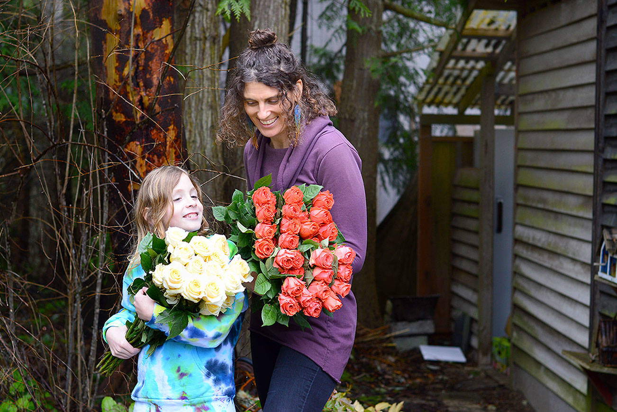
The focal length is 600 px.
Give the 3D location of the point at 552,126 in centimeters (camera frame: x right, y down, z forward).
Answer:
(196, -64, 486)

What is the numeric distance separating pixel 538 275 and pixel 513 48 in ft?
7.71

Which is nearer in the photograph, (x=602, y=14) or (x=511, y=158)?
(x=602, y=14)

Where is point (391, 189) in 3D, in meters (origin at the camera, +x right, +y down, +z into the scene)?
(1.29, -0.26, 9.42)

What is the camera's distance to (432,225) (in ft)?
24.9

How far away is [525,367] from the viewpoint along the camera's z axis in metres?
5.39

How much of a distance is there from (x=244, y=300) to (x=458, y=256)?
18.4 feet

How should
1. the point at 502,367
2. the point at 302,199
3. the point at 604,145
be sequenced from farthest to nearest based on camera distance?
the point at 502,367
the point at 604,145
the point at 302,199

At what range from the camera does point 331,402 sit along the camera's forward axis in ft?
9.52

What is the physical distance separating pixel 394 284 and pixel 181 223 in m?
6.50

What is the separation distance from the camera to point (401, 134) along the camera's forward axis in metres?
8.31

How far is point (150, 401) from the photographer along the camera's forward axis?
2.08m

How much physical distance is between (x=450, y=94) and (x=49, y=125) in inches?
211

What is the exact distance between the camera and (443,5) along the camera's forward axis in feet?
24.3

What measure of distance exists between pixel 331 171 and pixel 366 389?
3.93 meters

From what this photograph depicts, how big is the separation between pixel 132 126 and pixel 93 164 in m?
0.64

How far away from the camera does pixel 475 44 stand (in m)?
6.29

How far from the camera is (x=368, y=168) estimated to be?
652 centimetres

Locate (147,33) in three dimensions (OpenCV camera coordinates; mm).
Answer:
(-781, -834, 2924)

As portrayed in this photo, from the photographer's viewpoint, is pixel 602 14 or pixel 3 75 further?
pixel 3 75

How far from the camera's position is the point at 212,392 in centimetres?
210

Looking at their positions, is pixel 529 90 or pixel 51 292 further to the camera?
pixel 51 292

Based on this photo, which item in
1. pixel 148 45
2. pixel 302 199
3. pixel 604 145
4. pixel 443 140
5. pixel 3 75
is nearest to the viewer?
pixel 302 199
